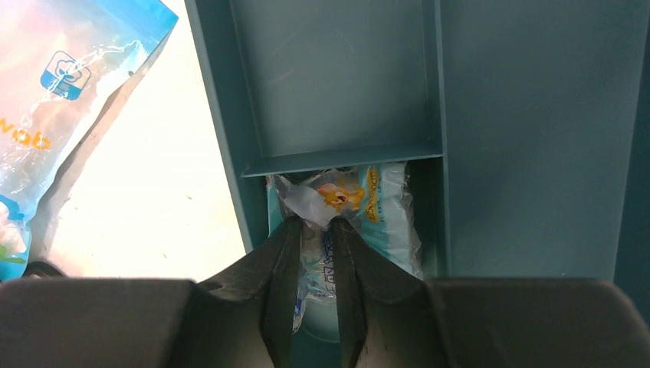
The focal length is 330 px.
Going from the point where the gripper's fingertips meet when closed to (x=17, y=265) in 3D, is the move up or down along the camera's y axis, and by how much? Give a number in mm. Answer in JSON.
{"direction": "down", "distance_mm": 26}

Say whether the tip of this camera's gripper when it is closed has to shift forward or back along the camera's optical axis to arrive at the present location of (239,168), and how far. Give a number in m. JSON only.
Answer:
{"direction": "back", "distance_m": 0.020}

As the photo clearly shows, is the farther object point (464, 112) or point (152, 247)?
point (152, 247)

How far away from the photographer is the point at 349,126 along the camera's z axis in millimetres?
138

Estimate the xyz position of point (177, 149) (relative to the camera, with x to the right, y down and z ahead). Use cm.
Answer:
(-6.7, -1.6, 15.4)

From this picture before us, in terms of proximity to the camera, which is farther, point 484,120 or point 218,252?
point 218,252

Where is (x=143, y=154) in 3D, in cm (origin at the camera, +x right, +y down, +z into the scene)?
(-8.5, -1.4, 15.7)

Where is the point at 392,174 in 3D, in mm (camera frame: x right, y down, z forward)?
(27, -3, 129)

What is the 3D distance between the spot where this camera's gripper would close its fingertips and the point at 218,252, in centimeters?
5.6

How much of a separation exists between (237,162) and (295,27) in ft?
0.187

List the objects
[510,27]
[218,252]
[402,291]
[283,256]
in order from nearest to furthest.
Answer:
[402,291], [283,256], [510,27], [218,252]

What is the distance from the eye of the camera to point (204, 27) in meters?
0.116

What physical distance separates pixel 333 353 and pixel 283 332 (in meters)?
0.079

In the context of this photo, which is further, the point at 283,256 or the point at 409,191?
the point at 409,191

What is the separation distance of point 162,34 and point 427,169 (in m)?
0.123

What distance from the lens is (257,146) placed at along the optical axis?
14.5cm

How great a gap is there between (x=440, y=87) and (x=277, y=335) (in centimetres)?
9.8

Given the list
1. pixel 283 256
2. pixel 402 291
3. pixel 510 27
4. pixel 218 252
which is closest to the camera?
pixel 402 291

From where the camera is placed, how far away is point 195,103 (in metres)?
0.146

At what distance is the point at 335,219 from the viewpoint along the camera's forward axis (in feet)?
0.440

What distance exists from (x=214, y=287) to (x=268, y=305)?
13mm

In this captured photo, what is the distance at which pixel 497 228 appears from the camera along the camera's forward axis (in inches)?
5.61

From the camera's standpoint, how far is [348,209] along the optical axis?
0.134m

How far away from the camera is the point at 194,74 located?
0.465 ft

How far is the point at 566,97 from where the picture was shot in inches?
4.86

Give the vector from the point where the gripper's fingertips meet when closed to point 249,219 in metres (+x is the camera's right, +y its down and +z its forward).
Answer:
(-0.026, -0.004, -0.015)

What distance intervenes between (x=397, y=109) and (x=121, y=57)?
0.115 m
